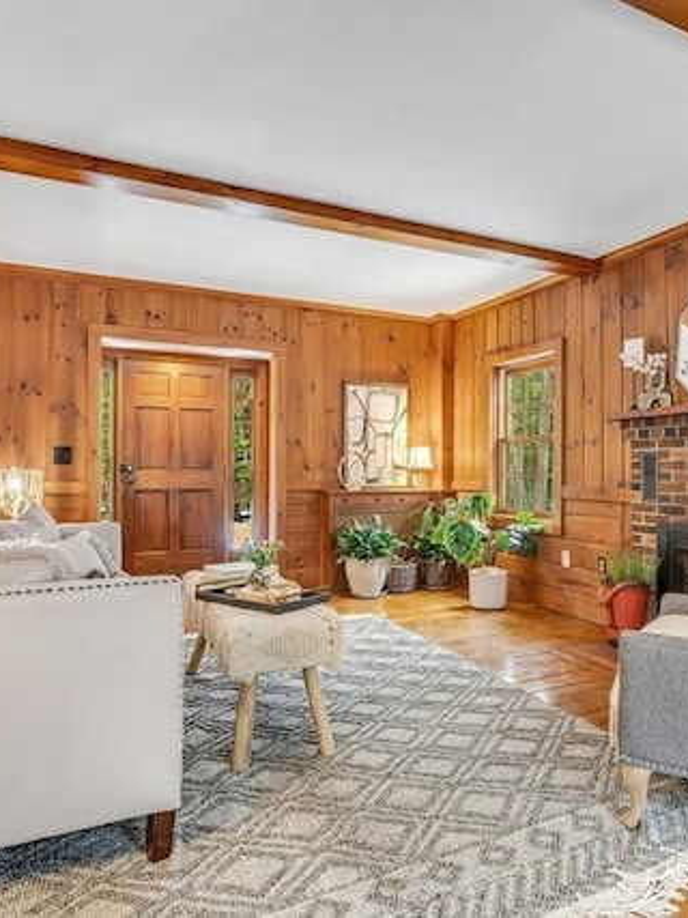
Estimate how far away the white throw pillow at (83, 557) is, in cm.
189.9
